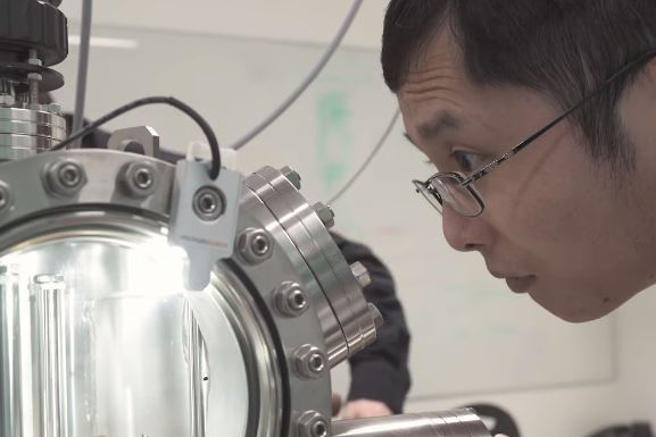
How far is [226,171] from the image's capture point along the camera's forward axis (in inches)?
15.6

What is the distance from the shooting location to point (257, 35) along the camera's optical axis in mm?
2662

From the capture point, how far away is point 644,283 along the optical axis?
0.87 m

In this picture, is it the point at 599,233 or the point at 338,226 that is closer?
the point at 599,233

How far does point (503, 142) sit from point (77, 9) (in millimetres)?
1836

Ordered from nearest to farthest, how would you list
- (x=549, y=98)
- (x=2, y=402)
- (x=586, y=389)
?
(x=2, y=402)
(x=549, y=98)
(x=586, y=389)

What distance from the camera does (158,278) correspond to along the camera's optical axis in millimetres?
539

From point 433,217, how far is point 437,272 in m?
0.20

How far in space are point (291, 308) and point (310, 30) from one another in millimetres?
2464

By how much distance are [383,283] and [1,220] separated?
4.64ft

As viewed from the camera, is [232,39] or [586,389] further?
[586,389]

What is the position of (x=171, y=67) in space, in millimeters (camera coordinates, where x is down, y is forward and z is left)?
(-462, 2506, 481)

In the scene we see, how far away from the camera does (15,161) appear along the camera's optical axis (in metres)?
0.36

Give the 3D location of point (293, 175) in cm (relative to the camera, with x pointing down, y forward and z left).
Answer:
(-3, 51, 2)

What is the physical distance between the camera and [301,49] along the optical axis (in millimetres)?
2738

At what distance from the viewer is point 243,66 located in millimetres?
2621

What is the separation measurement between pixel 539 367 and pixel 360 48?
1395 millimetres

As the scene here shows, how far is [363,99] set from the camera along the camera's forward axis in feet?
9.20

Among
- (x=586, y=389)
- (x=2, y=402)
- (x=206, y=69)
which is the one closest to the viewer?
(x=2, y=402)

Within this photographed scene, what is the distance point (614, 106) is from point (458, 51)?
0.49 feet

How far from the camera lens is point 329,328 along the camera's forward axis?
1.60ft

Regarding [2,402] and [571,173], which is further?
[571,173]

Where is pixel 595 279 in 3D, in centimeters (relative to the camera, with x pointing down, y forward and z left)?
(6, 83, -27)
